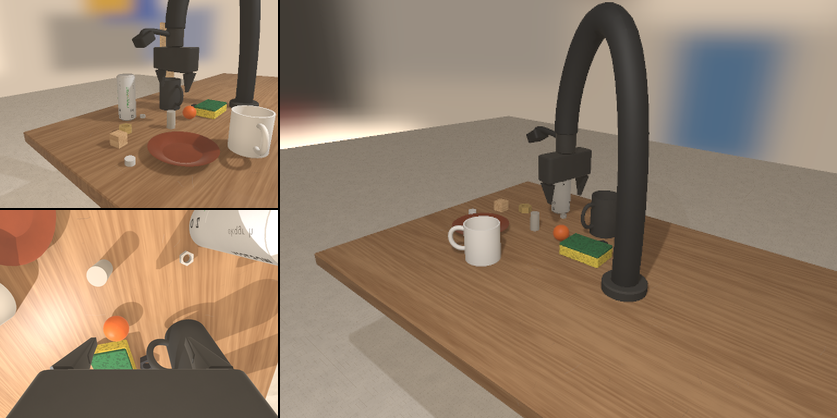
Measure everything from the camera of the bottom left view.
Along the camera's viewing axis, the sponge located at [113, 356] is 24.9cm out.
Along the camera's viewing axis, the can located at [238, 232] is 9.6cm out.
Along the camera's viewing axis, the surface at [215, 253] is 20.2cm out.
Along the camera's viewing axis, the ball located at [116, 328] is 21.5cm out.
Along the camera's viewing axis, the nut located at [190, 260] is 20.0cm out.
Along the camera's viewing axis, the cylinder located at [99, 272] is 16.8cm out.
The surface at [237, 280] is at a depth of 22.0cm.
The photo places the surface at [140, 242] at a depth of 19.5cm.
